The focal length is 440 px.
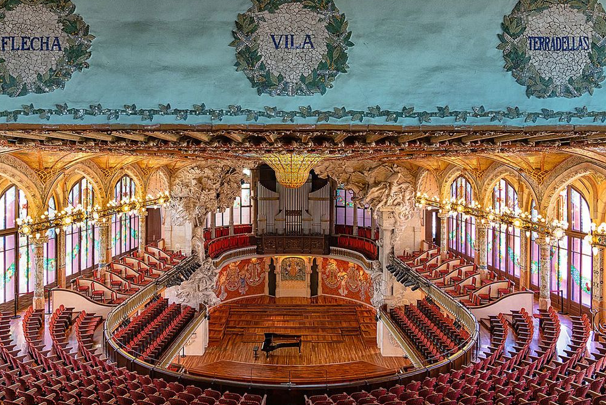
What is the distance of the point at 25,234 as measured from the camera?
635 inches

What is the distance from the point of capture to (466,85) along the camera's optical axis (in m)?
5.02

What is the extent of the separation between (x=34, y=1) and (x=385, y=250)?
18.3 meters

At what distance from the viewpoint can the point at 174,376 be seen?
486 inches

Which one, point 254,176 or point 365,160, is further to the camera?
point 254,176

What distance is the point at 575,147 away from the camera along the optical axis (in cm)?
663

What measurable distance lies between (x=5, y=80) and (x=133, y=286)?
52.3 feet

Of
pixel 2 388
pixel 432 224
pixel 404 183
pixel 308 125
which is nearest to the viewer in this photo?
pixel 308 125

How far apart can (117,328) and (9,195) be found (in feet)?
27.8

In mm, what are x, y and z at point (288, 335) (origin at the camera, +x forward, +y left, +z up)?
(21459, 712, -6423)

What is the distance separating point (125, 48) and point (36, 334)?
12402 millimetres

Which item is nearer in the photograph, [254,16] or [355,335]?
[254,16]

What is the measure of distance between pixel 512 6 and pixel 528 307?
1452 cm

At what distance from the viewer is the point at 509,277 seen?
72.4 ft

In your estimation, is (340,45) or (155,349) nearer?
(340,45)

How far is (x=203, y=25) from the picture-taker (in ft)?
16.3

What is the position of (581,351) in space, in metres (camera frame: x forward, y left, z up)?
(12.36, -7.74, -4.14)

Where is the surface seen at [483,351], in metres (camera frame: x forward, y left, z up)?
(13.69, -5.56, -4.59)

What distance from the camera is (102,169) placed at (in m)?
21.1

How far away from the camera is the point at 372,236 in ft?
85.4

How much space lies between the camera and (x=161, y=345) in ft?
55.1

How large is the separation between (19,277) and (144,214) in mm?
7056

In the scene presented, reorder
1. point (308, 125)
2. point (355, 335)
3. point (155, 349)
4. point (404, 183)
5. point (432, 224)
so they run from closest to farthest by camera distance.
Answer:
point (308, 125) → point (155, 349) → point (404, 183) → point (355, 335) → point (432, 224)
